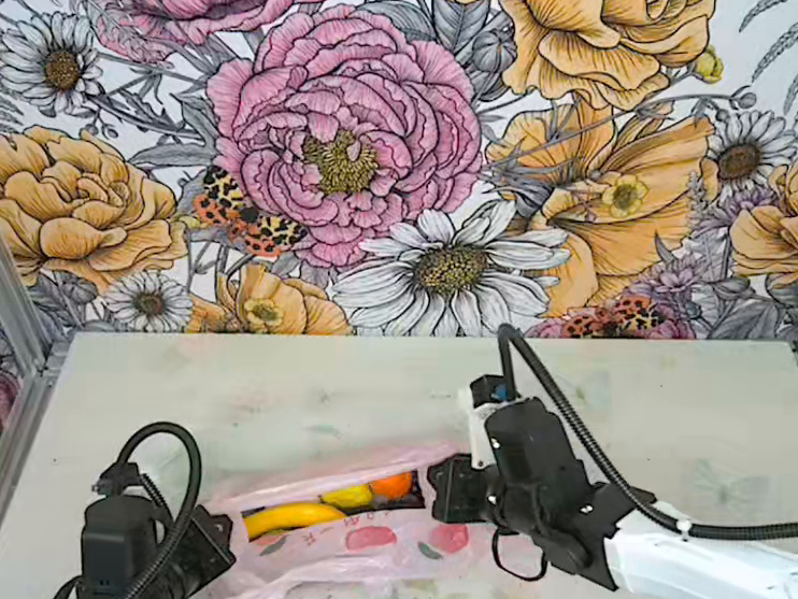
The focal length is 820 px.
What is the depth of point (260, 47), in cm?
93.1
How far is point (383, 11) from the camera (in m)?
0.907
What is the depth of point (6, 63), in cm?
94.2
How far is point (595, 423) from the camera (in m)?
1.157
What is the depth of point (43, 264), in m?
1.161
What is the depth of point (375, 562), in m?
0.822
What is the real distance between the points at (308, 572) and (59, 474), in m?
0.468
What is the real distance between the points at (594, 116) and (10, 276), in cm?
81.6
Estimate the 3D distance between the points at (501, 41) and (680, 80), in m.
0.221
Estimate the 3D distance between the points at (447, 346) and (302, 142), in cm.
38.7
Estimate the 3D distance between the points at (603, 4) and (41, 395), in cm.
91.4
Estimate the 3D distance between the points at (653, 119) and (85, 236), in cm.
76.5
